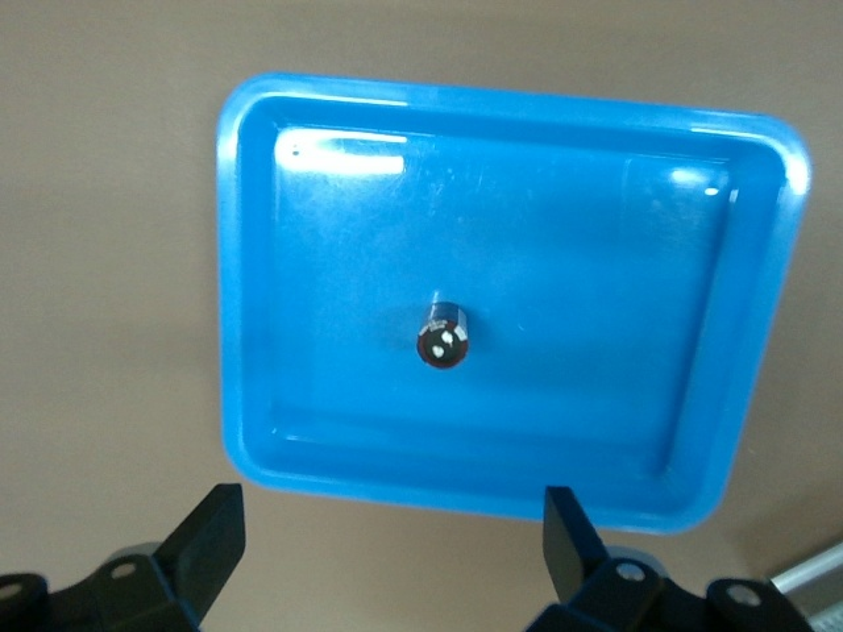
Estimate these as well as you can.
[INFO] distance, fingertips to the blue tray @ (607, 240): 23.1 centimeters
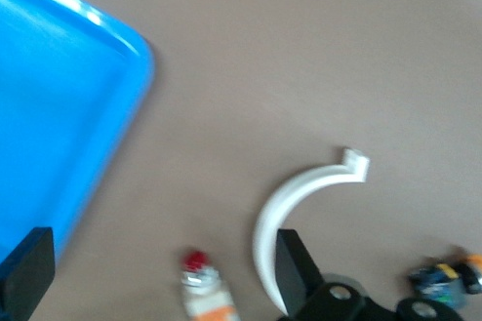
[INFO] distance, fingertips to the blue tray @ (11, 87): 24.9 centimeters
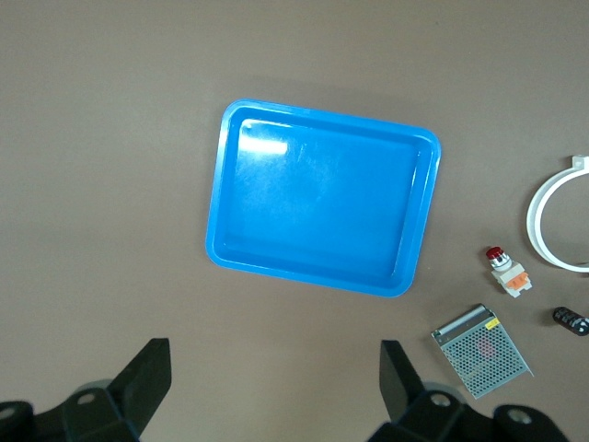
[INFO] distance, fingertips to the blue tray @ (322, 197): 42.7 centimeters
